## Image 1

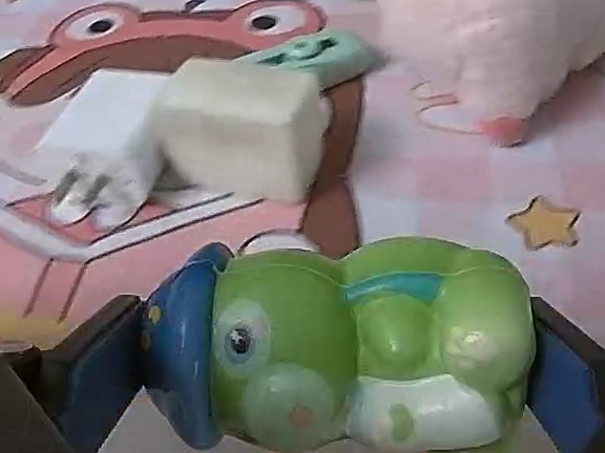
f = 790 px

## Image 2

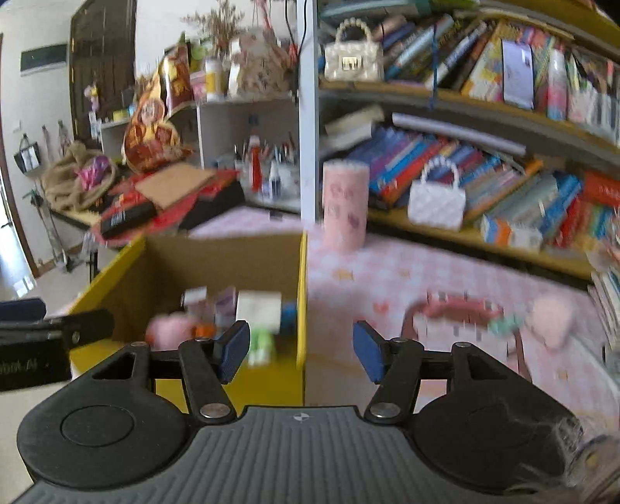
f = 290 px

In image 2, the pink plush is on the left.
